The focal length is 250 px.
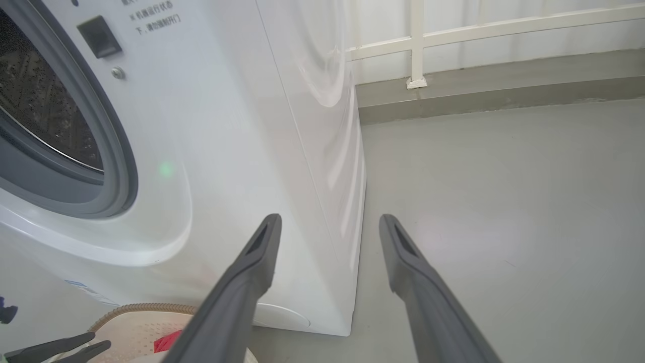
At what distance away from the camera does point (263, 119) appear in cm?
15.6

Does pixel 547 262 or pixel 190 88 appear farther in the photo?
pixel 547 262

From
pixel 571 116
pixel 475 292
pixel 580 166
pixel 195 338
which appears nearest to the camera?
pixel 195 338

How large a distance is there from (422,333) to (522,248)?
0.520 metres

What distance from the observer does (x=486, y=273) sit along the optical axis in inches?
16.69

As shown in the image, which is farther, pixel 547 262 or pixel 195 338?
pixel 547 262

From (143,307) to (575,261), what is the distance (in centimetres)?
72.0

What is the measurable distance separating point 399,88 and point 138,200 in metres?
0.889

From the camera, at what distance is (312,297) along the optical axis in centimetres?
30.2

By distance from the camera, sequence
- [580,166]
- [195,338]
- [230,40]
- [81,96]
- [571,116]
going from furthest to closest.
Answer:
1. [571,116]
2. [580,166]
3. [81,96]
4. [230,40]
5. [195,338]

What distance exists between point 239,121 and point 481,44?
3.411 ft

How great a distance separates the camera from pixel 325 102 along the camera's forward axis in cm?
29.4

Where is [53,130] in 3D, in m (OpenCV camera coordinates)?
(-0.436, -0.084, 0.373)

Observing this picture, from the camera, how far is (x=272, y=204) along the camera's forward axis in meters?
0.199

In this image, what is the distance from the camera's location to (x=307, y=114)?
0.231 metres

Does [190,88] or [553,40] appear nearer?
[190,88]

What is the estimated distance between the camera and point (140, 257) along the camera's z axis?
0.335m

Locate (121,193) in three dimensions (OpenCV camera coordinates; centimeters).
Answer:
(-21.7, 1.3, 25.8)

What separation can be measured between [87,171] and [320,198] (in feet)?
1.239

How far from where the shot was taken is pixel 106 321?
0.374 m

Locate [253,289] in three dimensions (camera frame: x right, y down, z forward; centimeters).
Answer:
(-2.1, 3.3, 7.5)

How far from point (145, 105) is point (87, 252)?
331 mm

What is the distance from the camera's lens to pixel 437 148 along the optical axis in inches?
28.24
